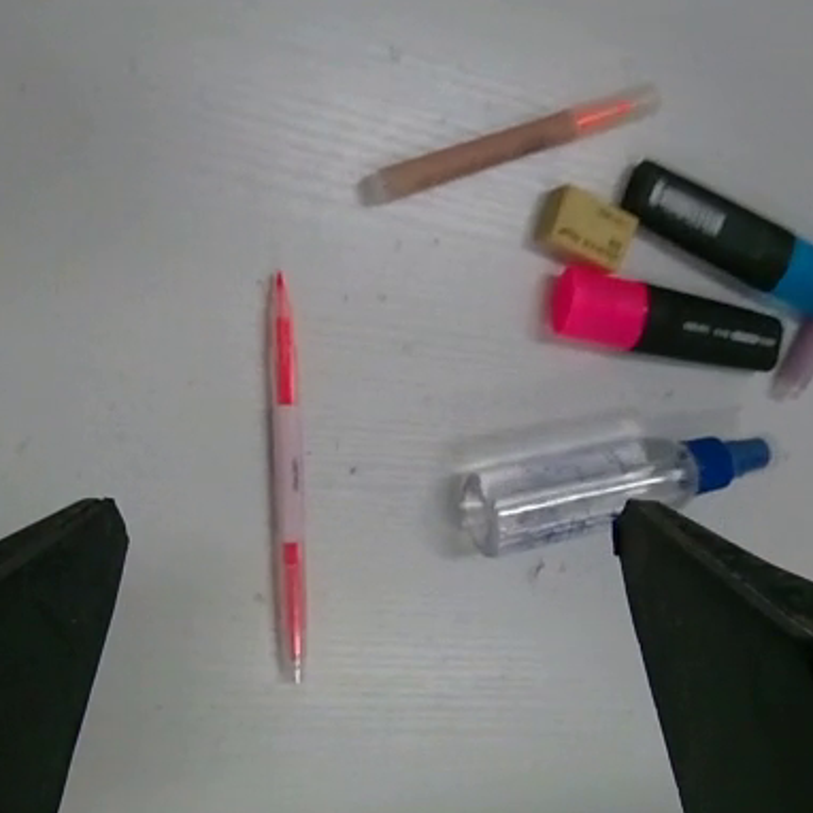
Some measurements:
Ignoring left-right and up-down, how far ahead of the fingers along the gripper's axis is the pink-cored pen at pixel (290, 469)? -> 9.1 cm.
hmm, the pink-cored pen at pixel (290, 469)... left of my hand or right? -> Left.
